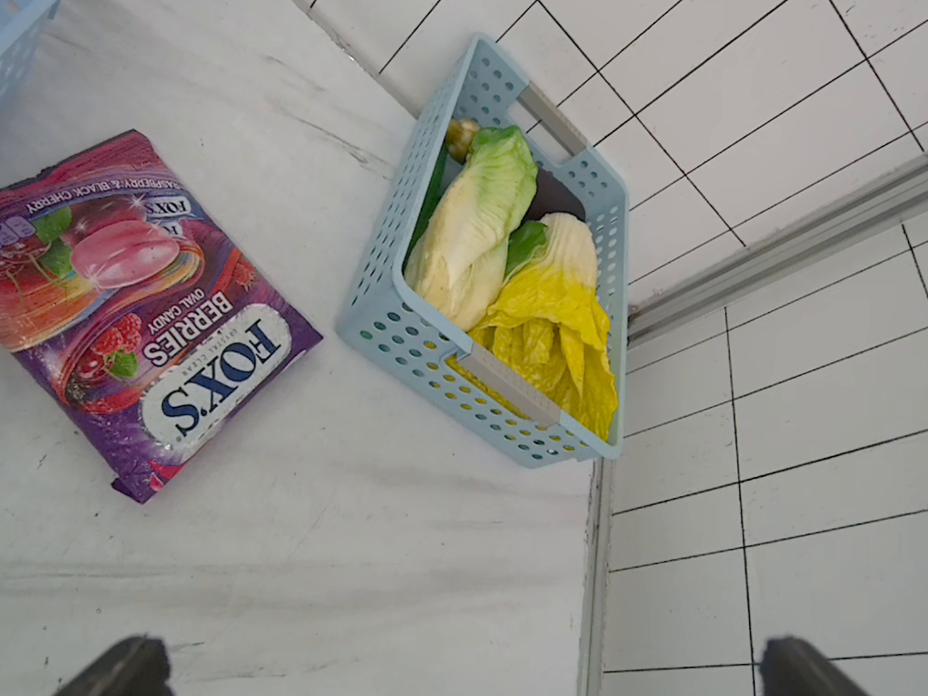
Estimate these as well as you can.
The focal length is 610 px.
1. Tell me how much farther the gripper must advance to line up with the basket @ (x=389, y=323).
That'd be 27.6 centimeters.
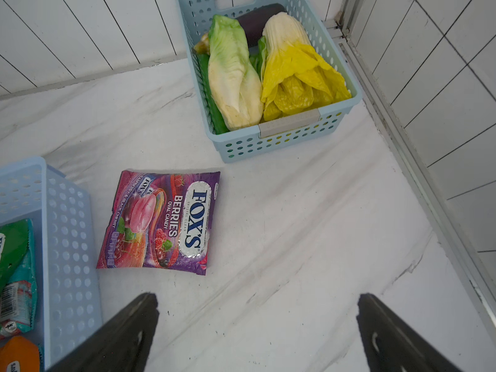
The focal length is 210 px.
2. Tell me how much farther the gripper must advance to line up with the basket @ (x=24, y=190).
That'd be 18.0 centimeters.
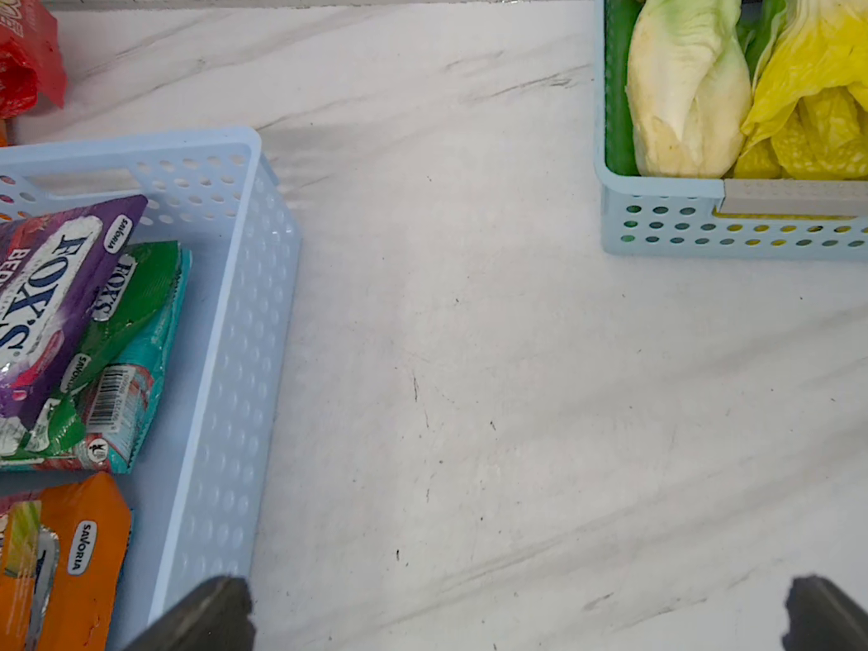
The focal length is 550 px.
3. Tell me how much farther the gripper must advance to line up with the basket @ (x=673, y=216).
That'd be 23.2 centimeters.
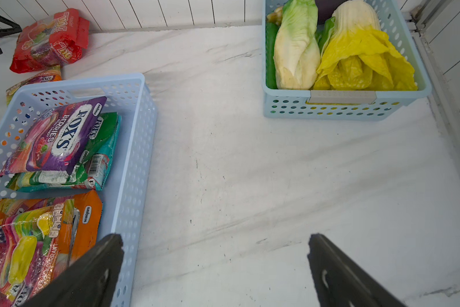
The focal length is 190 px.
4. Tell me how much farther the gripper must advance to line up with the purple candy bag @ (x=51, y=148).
That'd be 19.7 centimeters.
